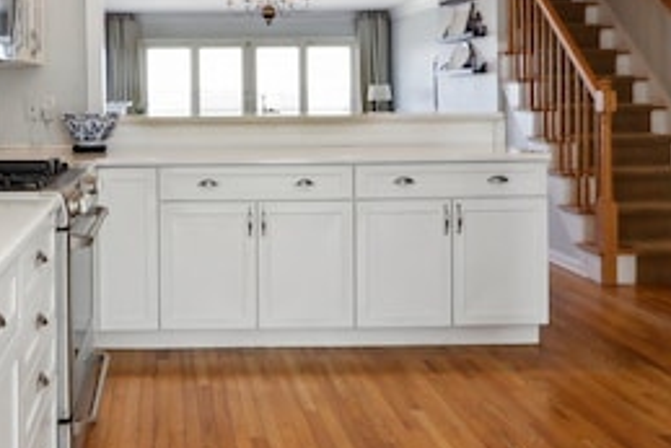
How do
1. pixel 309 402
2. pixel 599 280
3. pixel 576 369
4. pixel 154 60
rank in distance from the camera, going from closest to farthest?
pixel 309 402
pixel 576 369
pixel 599 280
pixel 154 60

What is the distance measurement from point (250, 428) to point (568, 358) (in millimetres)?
1615

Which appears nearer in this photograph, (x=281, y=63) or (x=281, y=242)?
(x=281, y=242)

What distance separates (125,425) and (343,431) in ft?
2.44

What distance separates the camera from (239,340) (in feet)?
12.4

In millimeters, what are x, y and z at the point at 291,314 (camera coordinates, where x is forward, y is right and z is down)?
(3754, -216, 391)

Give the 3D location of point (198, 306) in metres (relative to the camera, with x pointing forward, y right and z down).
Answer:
(3.67, -0.62, 0.36)

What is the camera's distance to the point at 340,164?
3.67 meters

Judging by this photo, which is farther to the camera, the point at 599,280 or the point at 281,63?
the point at 281,63

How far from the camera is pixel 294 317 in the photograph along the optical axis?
3.76 meters

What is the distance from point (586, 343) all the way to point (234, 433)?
6.45 feet

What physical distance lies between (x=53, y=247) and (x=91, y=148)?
1633mm

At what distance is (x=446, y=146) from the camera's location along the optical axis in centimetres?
433

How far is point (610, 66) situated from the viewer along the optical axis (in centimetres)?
639

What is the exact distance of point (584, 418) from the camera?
3223 mm

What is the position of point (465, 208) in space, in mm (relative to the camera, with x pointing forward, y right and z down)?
(3835, 548, -87)

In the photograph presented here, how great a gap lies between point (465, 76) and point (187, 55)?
5406mm

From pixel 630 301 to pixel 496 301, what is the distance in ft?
4.60

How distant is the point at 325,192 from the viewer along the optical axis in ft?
12.1

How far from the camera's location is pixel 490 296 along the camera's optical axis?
392cm

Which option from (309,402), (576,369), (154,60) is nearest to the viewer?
(309,402)

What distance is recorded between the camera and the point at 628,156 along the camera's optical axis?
598 centimetres
